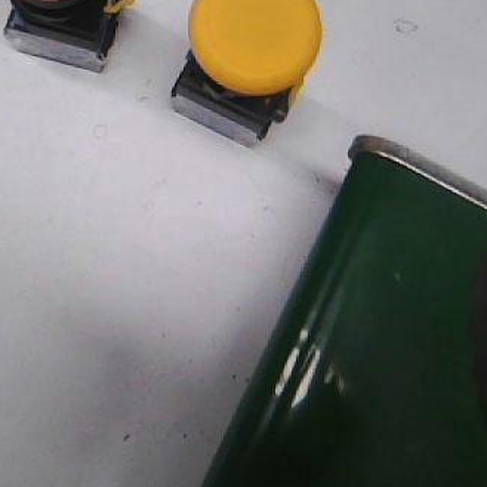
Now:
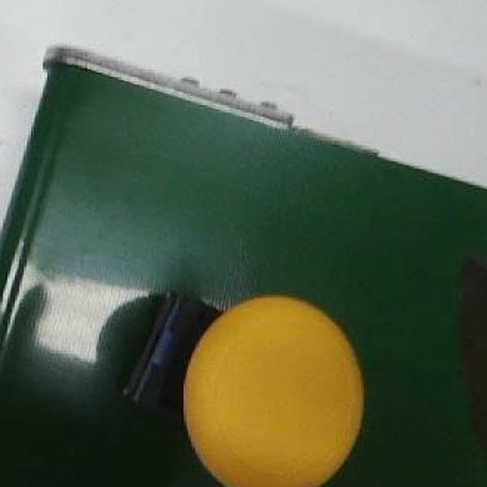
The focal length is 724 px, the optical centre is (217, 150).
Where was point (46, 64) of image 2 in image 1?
[352, 152]
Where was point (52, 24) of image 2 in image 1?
[340, 98]
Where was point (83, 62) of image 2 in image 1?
[397, 159]
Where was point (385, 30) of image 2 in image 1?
out of view
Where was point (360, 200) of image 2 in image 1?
out of view
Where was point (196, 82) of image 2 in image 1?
[480, 186]
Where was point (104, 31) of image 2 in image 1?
[391, 114]
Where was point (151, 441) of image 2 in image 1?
out of view
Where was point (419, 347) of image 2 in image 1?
out of view
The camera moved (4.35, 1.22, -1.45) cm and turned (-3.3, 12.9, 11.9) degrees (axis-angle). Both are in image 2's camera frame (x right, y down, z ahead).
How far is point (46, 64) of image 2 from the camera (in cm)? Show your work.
Same point in image 1: (352, 152)
Lens distortion: small
Corrected for the turn = (352, 152) rotated by (3.3, -12.9, -11.9) degrees = (182, 100)
Shift in x = 182 - 46 = 136 px
Pixels from centre = 182 - 217 = -35 px
Depth = (focal length × move right - pixels from centre × move ahead) / shift = (724 × 4.35 - (-35) × (-1.45)) / 136 = (3149.4 - 50.75) / 136 = 3098.65 / 136 = 22.8 cm
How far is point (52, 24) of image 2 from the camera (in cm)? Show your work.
Same point in image 1: (340, 98)
Lens distortion: small
Corrected for the turn = (340, 98) rotated by (3.3, -12.9, -11.9) degrees = (160, 49)
Shift in x = 160 - 52 = 108 px
Pixels from centre = 160 - 217 = -57 px
Depth = (focal length × move right - pixels from centre × move ahead) / shift = (724 × 4.35 - (-57) × (-1.45)) / 108 = (3149.4 - 82.65) / 108 = 3066.75 / 108 = 28.4 cm
